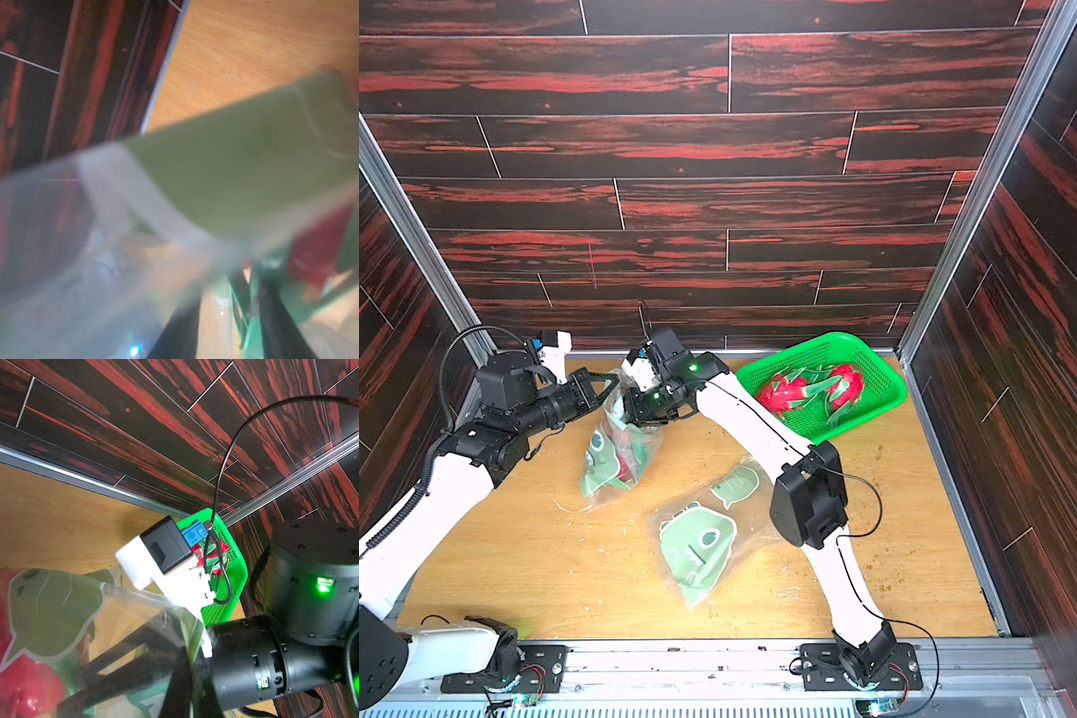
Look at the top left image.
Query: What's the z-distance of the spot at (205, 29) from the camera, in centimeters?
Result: 37.2 cm.
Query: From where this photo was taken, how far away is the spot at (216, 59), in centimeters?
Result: 35.0 cm.
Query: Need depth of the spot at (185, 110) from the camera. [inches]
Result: 15.9 in.
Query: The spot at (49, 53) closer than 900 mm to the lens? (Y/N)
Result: Y.
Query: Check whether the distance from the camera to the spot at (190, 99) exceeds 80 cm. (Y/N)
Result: N.
